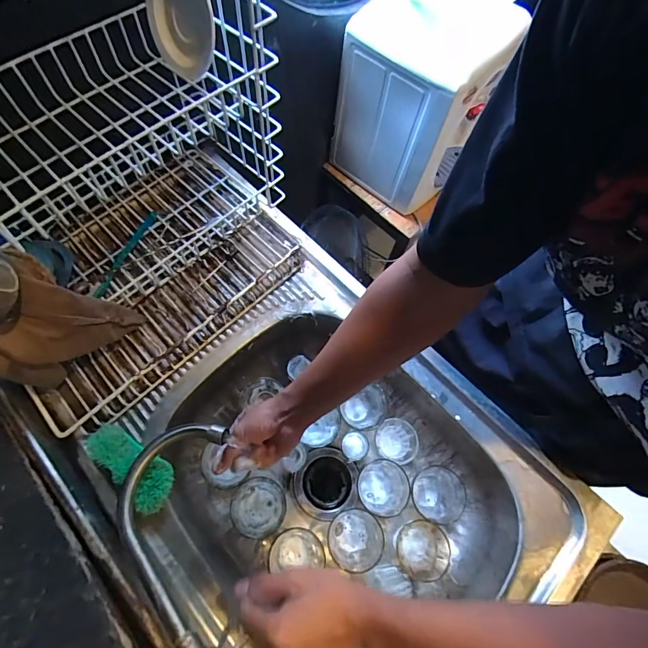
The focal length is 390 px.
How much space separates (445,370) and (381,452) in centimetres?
17.4

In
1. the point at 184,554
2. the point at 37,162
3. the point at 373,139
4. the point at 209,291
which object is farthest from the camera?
the point at 373,139

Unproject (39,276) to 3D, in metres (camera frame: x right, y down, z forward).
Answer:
(-0.307, -0.052, 0.401)

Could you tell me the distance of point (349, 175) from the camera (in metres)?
1.139

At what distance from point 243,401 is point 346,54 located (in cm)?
79.3

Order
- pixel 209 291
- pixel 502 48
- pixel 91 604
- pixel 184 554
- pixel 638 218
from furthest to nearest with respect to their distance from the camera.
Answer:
1. pixel 502 48
2. pixel 209 291
3. pixel 184 554
4. pixel 91 604
5. pixel 638 218

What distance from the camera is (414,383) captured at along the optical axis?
1.997ft

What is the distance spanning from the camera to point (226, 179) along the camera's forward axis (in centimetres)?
69.4

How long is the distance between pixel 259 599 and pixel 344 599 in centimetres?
8.4

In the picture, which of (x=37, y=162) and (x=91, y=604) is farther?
(x=37, y=162)

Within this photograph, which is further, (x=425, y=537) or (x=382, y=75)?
(x=382, y=75)

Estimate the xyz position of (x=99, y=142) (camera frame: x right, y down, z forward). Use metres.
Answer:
(-0.281, -0.227, 0.461)

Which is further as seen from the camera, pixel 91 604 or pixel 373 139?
pixel 373 139

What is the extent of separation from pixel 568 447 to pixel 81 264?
2.475 feet

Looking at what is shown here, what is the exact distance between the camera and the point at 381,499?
2.100ft

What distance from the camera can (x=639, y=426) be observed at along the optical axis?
0.347 m

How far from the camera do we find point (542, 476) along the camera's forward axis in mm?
566

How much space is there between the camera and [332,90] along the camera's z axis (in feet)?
3.111

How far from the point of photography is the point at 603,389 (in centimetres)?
38.2

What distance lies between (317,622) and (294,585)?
0.139 feet

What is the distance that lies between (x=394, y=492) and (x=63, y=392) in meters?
0.517

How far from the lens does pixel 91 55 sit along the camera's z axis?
480 millimetres

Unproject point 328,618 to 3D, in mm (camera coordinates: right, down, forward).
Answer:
(3, 272, 377)
